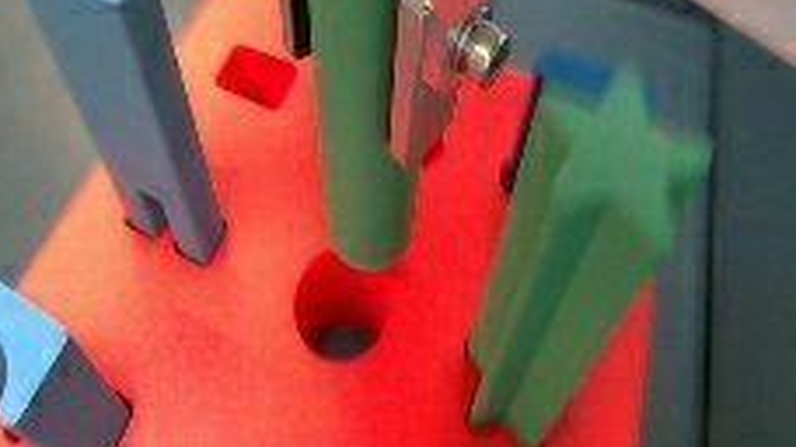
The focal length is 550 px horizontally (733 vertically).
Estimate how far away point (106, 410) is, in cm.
17.8
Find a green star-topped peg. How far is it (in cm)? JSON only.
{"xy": [602, 197], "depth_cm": 10.7}
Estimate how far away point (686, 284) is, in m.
0.26
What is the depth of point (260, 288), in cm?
21.3
